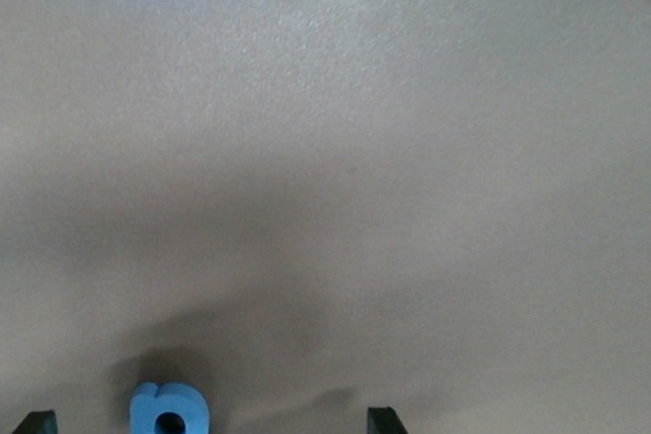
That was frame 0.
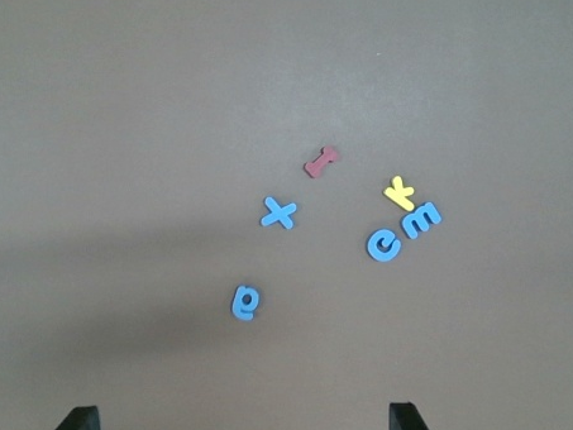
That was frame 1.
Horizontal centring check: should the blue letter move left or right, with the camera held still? left
